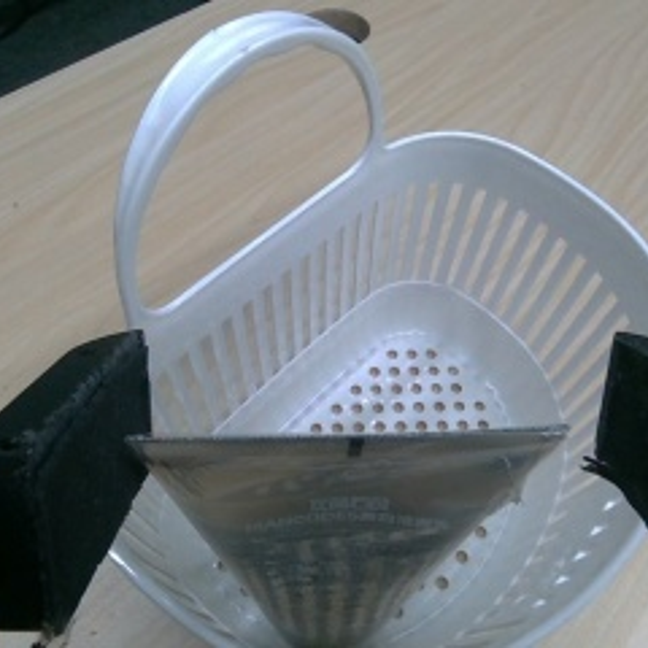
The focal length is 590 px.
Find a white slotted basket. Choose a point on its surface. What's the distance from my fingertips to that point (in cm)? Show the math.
Where the fingertips would meet: pixel (377, 357), depth ~ 11.2 cm
White slotted basket: pixel (422, 309), depth ~ 25.0 cm
Forward = object depth - fingertip depth = 25.0 - 11.2 = 13.8 cm
Right of the fingertips ~ 3.2 cm
Down from the fingertips ~ -1.3 cm
Total distance = sqrt(forward**2 + right**2 + down**2) = sqrt(13.8**2 + 3.2**2 + (-1.3)**2) = 14.2 cm
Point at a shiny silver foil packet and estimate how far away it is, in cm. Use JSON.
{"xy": [330, 514], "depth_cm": 9.2}
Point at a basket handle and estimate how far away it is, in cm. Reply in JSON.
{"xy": [257, 36], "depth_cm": 11.7}
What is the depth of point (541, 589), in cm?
14.1
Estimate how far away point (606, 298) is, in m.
0.178
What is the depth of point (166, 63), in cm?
37.3
